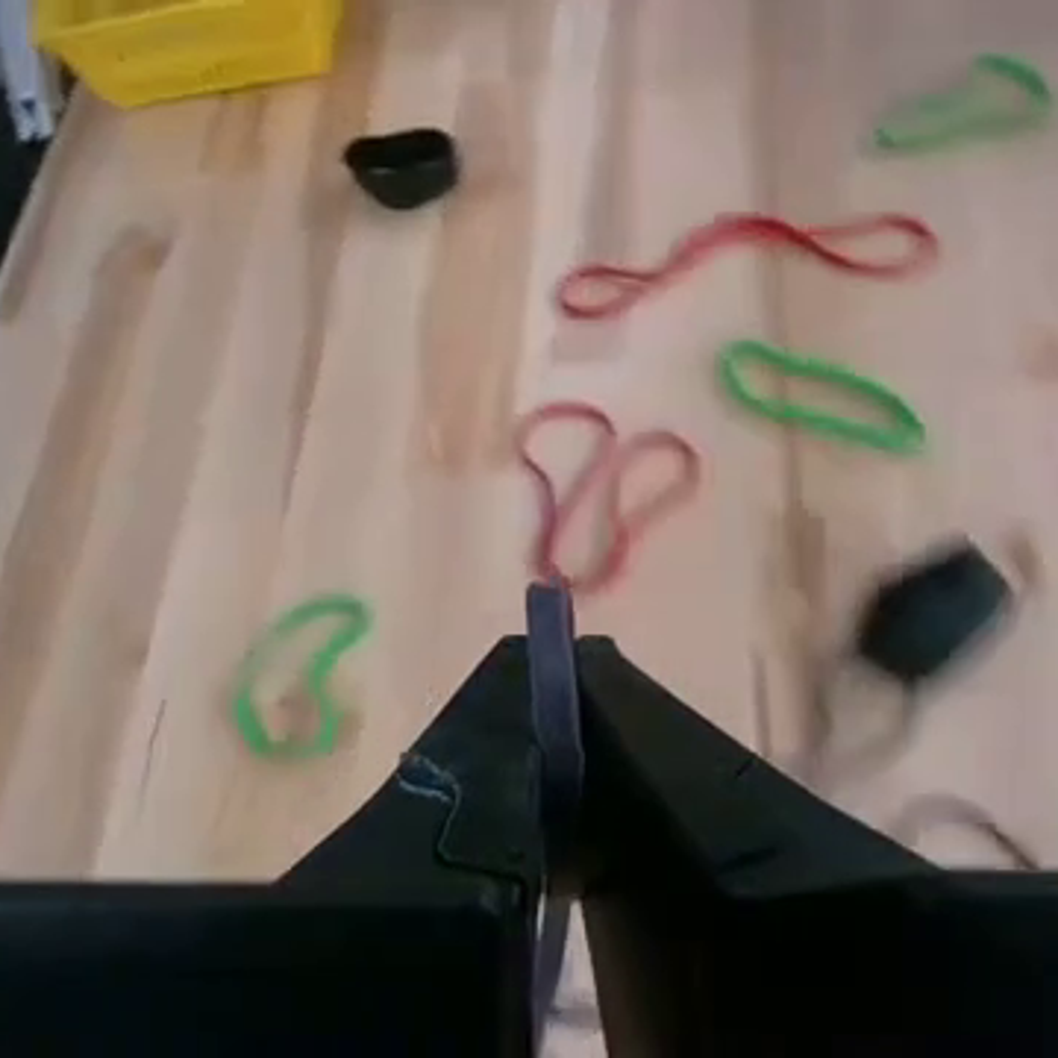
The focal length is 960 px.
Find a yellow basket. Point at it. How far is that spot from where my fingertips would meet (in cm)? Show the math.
Where the fingertips would meet: pixel (565, 687), depth ≈ 10.9 cm
Yellow basket: pixel (157, 48), depth ≈ 47.0 cm
Ahead = object depth − fingertip depth = 47.0 − 10.9 = 36.1 cm
Right of the fingertips ≈ -16.7 cm
Down from the fingertips ≈ -25.5 cm
Straight-line distance = √(ahead² + right² + down²) = √(36.1² + (-16.7)² + (-25.5)²) = 47.2 cm
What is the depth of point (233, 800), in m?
0.324
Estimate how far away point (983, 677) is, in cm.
28.6
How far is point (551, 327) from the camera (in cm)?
38.2
